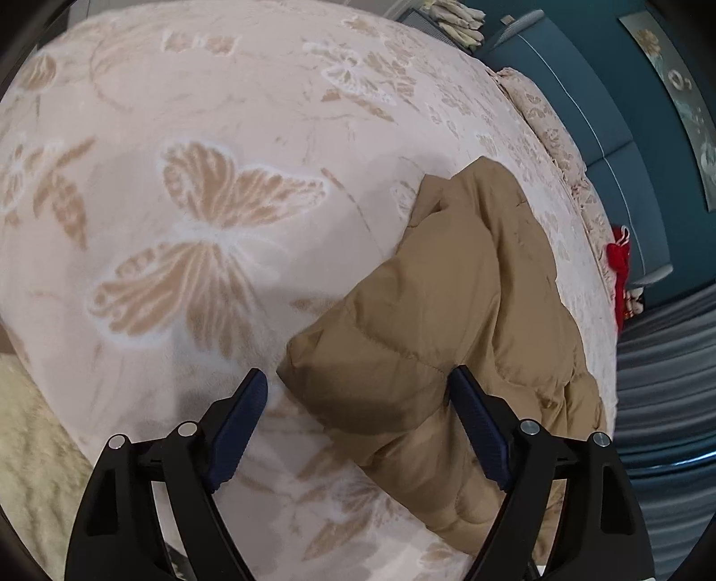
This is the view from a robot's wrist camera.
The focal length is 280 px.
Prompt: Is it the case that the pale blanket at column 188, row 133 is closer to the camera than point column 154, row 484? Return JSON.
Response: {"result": false}

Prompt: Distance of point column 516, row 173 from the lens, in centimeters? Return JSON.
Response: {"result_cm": 44.0}

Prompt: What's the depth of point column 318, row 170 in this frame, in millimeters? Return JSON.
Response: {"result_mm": 157}

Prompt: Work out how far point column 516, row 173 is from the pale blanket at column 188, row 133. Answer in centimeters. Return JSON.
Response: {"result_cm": 54.4}

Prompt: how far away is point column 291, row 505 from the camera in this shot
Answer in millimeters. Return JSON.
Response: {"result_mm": 101}

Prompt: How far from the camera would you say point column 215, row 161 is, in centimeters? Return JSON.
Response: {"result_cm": 11.7}

